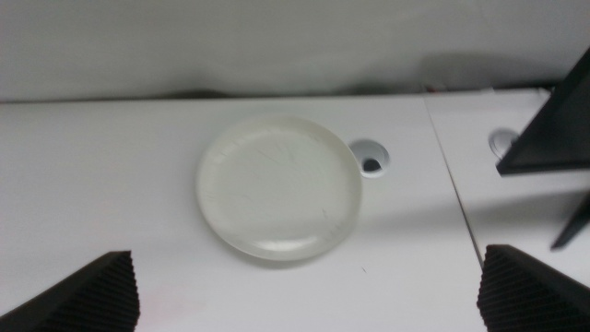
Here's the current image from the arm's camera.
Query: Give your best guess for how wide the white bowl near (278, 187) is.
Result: Approximately 18.3 cm.
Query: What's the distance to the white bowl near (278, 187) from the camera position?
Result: Approximately 47.3 cm.
